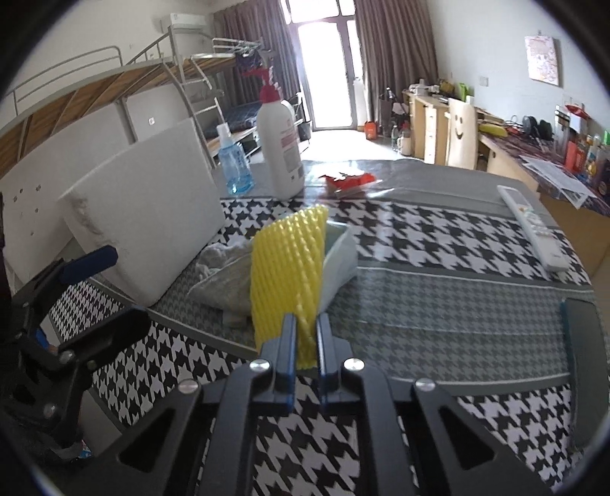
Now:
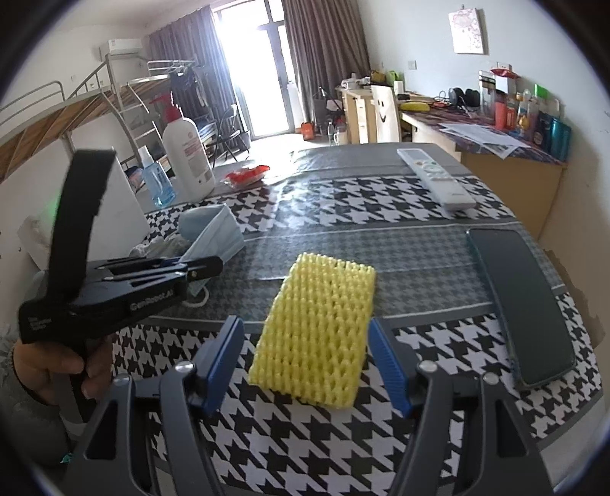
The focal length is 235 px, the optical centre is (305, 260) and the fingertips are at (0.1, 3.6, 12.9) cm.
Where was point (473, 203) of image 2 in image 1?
[567, 267]
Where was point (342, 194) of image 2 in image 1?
[455, 230]
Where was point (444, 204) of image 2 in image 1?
[546, 264]
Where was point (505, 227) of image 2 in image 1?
[585, 296]
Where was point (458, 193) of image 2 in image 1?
[557, 255]
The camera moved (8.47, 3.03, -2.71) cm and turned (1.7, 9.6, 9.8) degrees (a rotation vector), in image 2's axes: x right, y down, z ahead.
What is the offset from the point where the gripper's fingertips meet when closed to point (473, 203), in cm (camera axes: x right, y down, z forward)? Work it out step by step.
In image 1: (567, 267)
Lens distortion: too large to triangulate
Depth by eye ≈ 21.9 cm
Right of the camera ≈ 19.8 cm
Down from the camera ≈ -6.8 cm
Offset = (right, down, depth) - fingertips = (19.8, -6.8, 21.9) - (0.1, 3.6, 12.9) = (19.7, -10.4, 9.0) cm
Between the fingers? no
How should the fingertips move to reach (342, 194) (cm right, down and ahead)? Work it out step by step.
In image 1: (455, 230)
Lens distortion: too large to triangulate
Depth by eye ≈ 29.5 cm
Right of the camera ≈ 4.8 cm
Down from the camera ≈ -8.5 cm
Offset = (right, down, depth) - fingertips = (4.8, -8.5, 29.5) - (0.1, 3.6, 12.9) = (4.7, -12.1, 16.6) cm
Between the fingers? no
